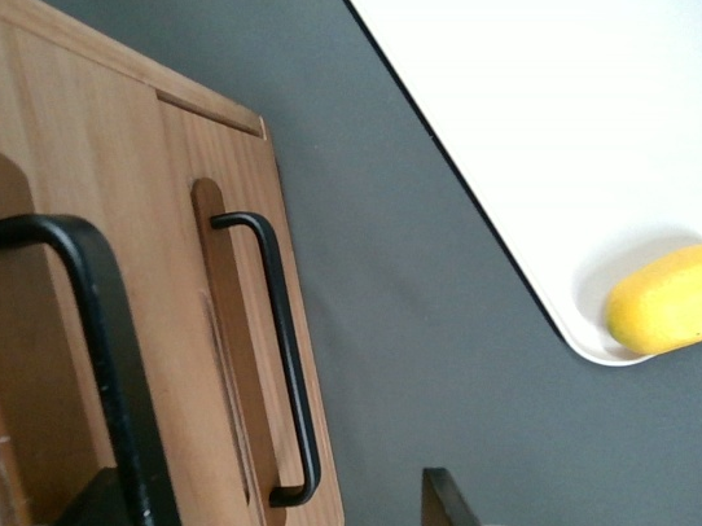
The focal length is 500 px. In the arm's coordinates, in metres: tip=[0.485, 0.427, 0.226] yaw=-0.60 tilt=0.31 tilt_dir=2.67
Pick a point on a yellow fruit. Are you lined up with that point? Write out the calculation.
Yellow fruit: at (656, 306)
Spot straight below the gripper: (386, 322)
Error right in the picture: about 0.162 m
Error up in the picture: about 0.025 m
Picture right, in the arm's axes = (cos(yaw), sin(yaw)) = (cos(-0.60), sin(-0.60)) = (0.825, -0.565)
Picture up, in the arm's axes = (-sin(yaw), cos(yaw)) = (0.565, 0.825)
Move = error right * picture right + error up * picture up = 0.162 * (0.825, -0.565) + 0.025 * (0.565, 0.825) = (0.148, -0.071) m
Target = tip + move = (0.485, 0.427) + (0.148, -0.071) = (0.633, 0.356) m
Length of the move = sqrt(0.148^2 + (-0.071)^2) = 0.164 m
Lined up (within 0.02 m)? 0.164 >= 0.02, so no
